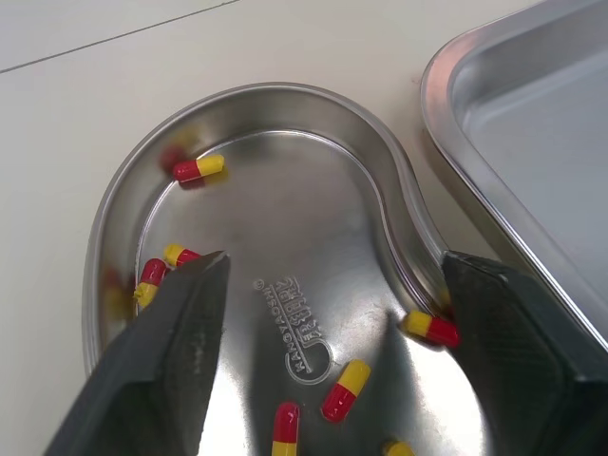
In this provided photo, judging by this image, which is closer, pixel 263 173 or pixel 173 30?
pixel 263 173

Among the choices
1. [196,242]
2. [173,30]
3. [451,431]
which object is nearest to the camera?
[451,431]

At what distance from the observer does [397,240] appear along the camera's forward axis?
13.9 centimetres

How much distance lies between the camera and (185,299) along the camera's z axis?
6.8 centimetres

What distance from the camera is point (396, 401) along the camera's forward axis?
117mm

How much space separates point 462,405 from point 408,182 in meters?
0.074

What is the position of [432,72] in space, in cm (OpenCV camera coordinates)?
(4.9, -6.1, 14.7)

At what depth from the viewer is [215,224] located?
154 mm

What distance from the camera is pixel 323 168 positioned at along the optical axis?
159mm

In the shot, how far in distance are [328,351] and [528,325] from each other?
0.075 m

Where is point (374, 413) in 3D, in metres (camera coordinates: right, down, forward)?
(0.020, 0.058, 0.116)

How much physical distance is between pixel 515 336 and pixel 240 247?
0.342ft

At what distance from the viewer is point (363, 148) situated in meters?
0.154

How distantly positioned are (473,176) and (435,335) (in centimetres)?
5.6

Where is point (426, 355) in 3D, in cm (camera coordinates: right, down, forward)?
(3.9, 4.3, 12.3)

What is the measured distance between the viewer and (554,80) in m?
0.179

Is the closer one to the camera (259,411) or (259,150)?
(259,411)

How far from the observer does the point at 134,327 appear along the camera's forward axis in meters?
0.062

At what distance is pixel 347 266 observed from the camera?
5.56 inches

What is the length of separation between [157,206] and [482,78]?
5.96 inches

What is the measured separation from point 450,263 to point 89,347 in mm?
107

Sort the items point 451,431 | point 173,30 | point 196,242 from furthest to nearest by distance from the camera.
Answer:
point 173,30
point 196,242
point 451,431
